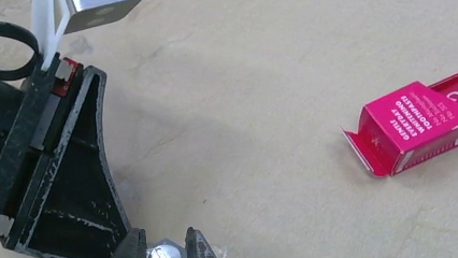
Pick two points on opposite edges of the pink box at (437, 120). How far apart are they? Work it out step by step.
Real size ~ 4.2 cm
Edges: (420, 82), (450, 148)
Size in pixels = sqrt((450 - 420)**2 + (148 - 82)**2) = 72 px
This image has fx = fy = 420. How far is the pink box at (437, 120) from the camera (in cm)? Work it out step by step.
Distance = focal length * real size / size in pixels = 420 * 4.2 / 72 = 24.5 cm
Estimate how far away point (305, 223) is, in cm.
25.5
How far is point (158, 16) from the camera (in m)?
0.387
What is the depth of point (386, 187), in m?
0.251
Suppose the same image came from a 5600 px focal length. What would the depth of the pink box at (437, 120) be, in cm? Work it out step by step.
Distance = focal length * real size / size in pixels = 5600 * 4.2 / 72 = 326.7 cm
